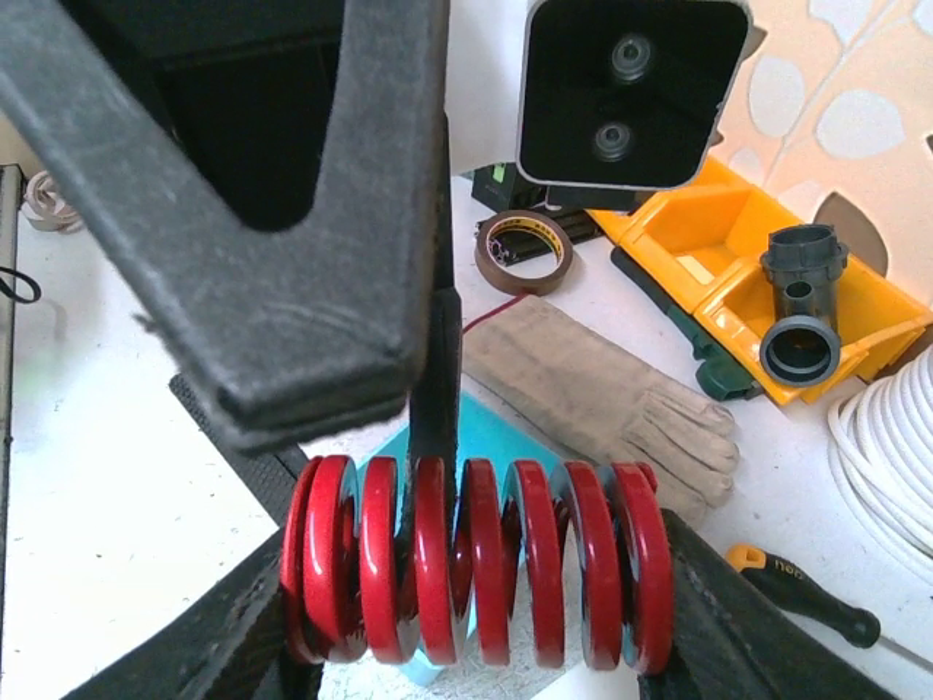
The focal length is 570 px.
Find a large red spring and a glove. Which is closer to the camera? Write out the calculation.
Large red spring: at (360, 589), depth ≈ 7.2 cm
Glove: at (588, 393), depth ≈ 46.3 cm
Comparison: 7.2 < 46.3
Answer: large red spring
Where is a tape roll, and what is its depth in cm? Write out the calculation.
Location: (529, 222)
Opposite edges: (475, 253), (572, 253)
Apparent size = 572 - 475 = 97 px
True size ≈ 10.0 cm
Depth = focal length * true size / apparent size = 570 * 10.0 / 97 = 58.8 cm
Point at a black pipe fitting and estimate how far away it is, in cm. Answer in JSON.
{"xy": [805, 261], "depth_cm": 47.4}
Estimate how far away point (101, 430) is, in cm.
40.3
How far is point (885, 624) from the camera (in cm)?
37.9
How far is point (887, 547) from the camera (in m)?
0.42
